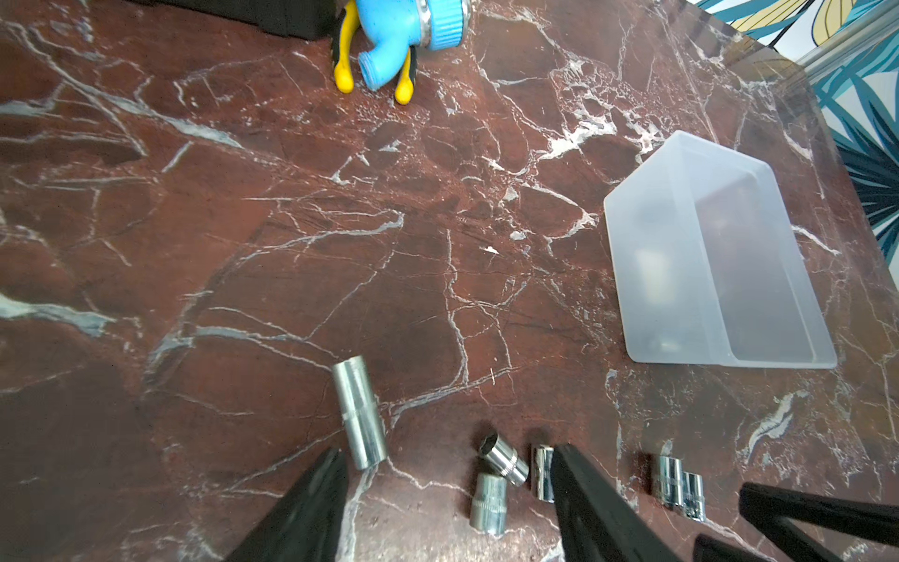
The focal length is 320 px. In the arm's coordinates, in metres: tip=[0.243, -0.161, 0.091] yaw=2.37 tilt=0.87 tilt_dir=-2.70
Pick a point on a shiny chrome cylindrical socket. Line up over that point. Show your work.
Shiny chrome cylindrical socket: at (363, 424)
Where the gripper would land: (389, 430)
Offset right in the image ~ -0.016 m
Offset up in the image ~ 0.004 m
Image right, in the arm's axes = (cos(yaw), sin(yaw)) = (cos(2.37), sin(2.37)) = (-0.717, 0.697)
Image up, in the arm's axes = (-sin(yaw), cos(yaw)) = (-0.697, -0.717)
Move = offset right * image right + offset up * image up = -0.016 * (-0.717, 0.697) + 0.004 * (-0.697, -0.717) = (0.009, -0.014) m
New position = tip + move = (0.243, -0.161) + (0.009, -0.014) = (0.252, -0.175) m
Distance to move = sqrt(0.009**2 + (-0.014)**2) = 0.017 m
Lined up before moving (within 0.02 m)? 0.017 < 0.02, so yes
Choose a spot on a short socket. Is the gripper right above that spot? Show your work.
Short socket: at (488, 502)
Where the gripper would land: (389, 430)
Offset right in the image ~ 0.049 m
Offset up in the image ~ -0.032 m
Image right, in the arm's axes = (cos(yaw), sin(yaw)) = (cos(2.37), sin(2.37)) = (-0.717, 0.697)
Image up, in the arm's axes = (-sin(yaw), cos(yaw)) = (-0.697, -0.717)
Move = offset right * image right + offset up * image up = 0.049 * (-0.717, 0.697) + (-0.032) * (-0.697, -0.717) = (-0.013, 0.057) m
New position = tip + move = (0.243, -0.161) + (-0.013, 0.057) = (0.230, -0.104) m
Distance to move = sqrt((-0.013)**2 + 0.057**2) = 0.058 m
Lined up (within 0.02 m)? 0.058 >= 0.02, so no
